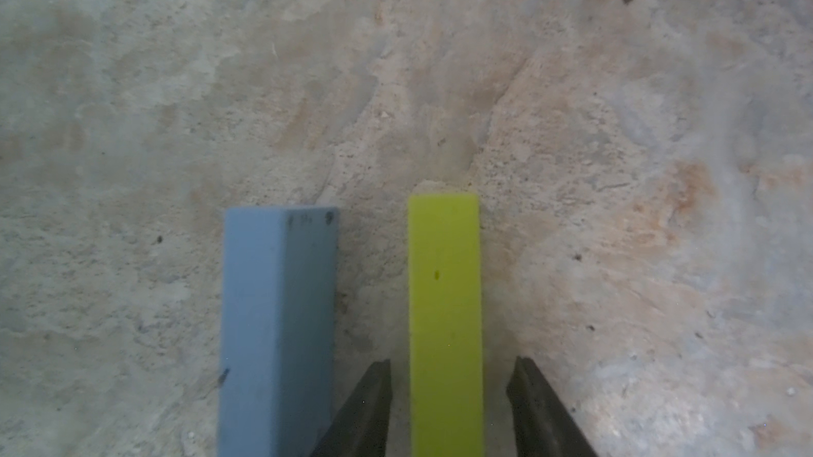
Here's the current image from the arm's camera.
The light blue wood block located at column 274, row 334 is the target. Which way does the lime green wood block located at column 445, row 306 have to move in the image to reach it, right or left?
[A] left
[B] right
[A] left
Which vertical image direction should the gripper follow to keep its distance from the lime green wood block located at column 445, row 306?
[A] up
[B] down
[B] down
